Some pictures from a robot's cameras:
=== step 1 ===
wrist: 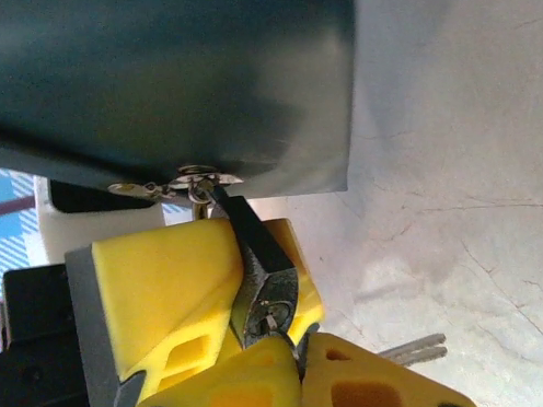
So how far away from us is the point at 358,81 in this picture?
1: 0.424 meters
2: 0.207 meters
2
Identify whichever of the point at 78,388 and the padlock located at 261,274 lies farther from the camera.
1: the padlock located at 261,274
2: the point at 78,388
2
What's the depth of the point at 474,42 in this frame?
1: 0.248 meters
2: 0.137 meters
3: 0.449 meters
2
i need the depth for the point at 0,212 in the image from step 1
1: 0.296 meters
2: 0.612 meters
2
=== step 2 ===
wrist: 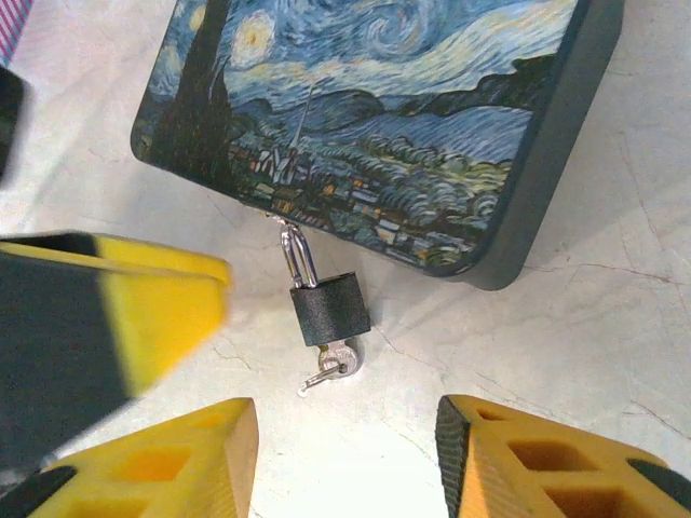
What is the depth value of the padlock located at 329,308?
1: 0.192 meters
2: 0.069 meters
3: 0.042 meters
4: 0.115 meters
1
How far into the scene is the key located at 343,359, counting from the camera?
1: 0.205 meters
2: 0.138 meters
1
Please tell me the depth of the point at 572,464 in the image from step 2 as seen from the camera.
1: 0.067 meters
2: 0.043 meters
1
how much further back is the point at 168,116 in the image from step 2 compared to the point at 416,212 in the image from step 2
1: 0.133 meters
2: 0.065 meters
2
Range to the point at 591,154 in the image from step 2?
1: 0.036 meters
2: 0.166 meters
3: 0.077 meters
2
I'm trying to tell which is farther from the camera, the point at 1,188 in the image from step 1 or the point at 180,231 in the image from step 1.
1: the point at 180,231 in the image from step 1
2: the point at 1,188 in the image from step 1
2
